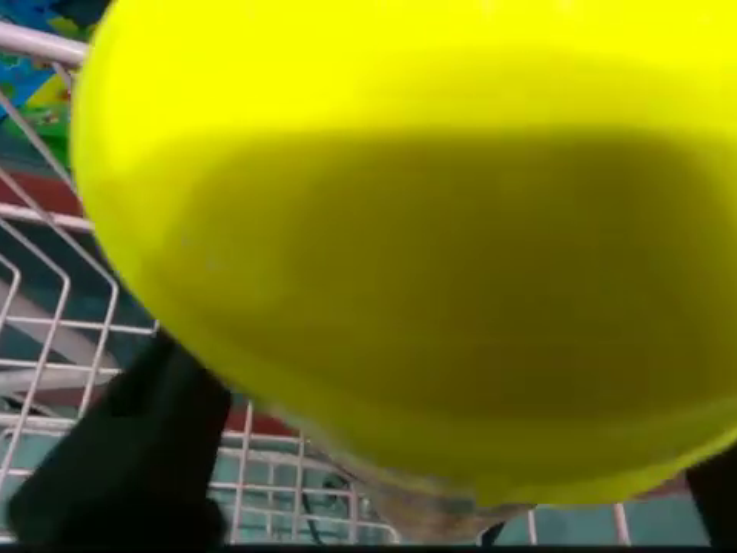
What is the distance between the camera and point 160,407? 83 mm
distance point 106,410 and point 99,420 2 mm
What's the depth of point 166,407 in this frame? 83 mm
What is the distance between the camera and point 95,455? 74 mm
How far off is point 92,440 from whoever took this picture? 77 mm
